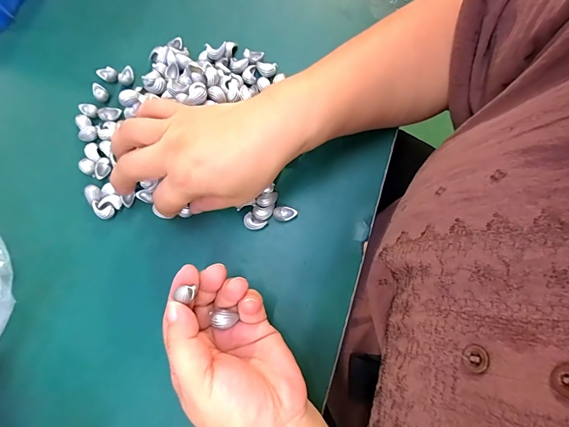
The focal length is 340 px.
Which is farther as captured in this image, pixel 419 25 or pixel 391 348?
pixel 419 25

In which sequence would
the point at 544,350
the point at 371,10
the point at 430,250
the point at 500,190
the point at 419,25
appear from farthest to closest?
1. the point at 371,10
2. the point at 419,25
3. the point at 430,250
4. the point at 500,190
5. the point at 544,350

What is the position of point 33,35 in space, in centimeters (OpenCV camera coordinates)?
(-25.7, -18.3, 34.5)

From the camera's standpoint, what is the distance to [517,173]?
165 mm

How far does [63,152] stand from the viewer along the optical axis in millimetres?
315

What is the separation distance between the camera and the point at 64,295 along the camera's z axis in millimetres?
290

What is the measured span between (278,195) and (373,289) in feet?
0.376

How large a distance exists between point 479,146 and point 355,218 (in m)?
0.120

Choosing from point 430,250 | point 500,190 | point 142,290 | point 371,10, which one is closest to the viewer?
point 500,190

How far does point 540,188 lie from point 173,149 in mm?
209

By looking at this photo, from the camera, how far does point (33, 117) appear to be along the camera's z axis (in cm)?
32.5

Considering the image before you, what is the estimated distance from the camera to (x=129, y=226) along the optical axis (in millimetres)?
297

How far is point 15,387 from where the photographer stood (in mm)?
272

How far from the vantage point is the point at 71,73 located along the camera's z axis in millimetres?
330

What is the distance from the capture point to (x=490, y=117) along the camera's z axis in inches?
8.48

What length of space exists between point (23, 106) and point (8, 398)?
0.856ft

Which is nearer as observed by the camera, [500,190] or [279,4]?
[500,190]

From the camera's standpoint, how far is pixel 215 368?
0.637 ft

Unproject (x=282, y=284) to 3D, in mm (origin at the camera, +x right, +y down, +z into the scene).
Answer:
(-2, 61, 286)

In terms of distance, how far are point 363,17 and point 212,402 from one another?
361 millimetres

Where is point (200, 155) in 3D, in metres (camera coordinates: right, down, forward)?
(-0.055, -0.038, 0.222)

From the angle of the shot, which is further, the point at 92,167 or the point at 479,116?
the point at 92,167

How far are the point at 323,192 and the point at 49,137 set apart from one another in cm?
26.3
